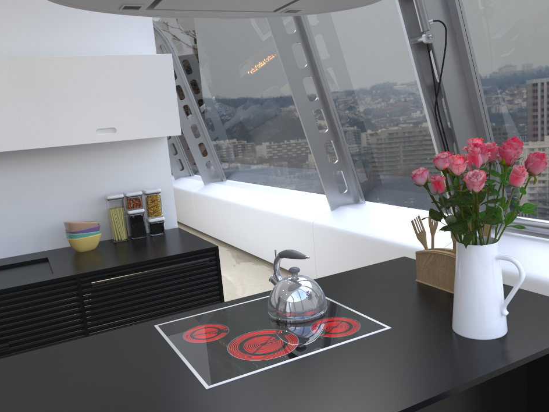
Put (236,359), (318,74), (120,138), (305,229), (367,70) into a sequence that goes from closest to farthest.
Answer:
(236,359)
(120,138)
(367,70)
(318,74)
(305,229)

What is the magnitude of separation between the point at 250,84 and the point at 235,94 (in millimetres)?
502

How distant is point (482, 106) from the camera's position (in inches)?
124

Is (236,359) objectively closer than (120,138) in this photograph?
Yes

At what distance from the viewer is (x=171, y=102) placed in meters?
3.33

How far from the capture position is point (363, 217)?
4.30 m

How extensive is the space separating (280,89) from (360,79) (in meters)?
1.34

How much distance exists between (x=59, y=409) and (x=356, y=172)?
3.67 meters

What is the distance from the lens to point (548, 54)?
2655mm

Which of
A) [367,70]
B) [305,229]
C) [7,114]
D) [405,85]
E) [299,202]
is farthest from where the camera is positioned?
[299,202]

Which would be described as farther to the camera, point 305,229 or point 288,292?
point 305,229

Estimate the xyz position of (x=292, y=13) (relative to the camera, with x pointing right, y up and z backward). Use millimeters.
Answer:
(68, 715, -1923)

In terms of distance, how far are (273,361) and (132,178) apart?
2.40 m

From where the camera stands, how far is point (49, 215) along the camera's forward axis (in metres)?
3.39

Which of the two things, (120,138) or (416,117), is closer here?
(120,138)

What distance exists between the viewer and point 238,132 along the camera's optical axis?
6.64 meters

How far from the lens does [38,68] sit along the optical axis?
297 cm

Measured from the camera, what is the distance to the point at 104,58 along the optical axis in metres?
3.12

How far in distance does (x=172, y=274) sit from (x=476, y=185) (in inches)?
80.0

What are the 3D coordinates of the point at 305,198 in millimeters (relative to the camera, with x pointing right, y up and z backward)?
(321, 77, -5416)

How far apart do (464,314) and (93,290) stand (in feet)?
6.50

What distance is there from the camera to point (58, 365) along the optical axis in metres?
1.63

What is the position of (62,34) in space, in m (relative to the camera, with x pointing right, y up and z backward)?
(-1.35, 1.10, -3.32)
